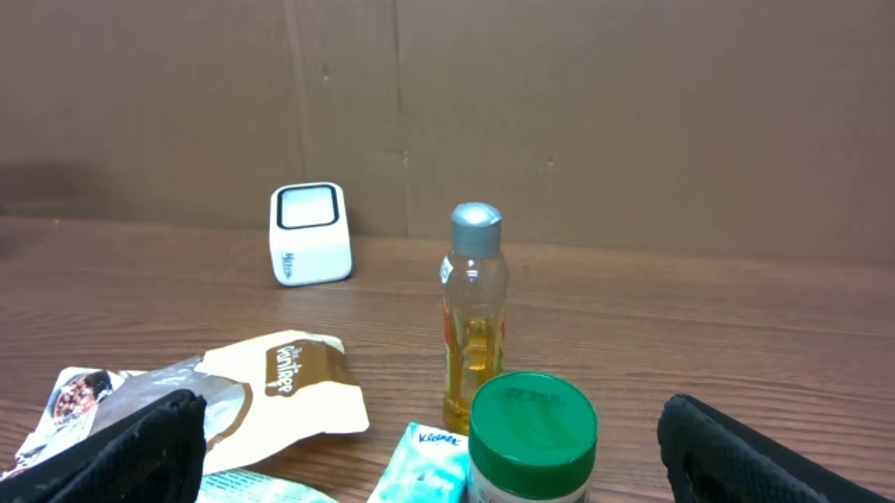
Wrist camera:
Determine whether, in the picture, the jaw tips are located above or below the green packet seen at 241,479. above
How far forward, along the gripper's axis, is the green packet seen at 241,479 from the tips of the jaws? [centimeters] 11.0 cm
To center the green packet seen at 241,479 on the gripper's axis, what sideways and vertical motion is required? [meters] 0.118 m left and 0.160 m down
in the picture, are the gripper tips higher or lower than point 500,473 higher
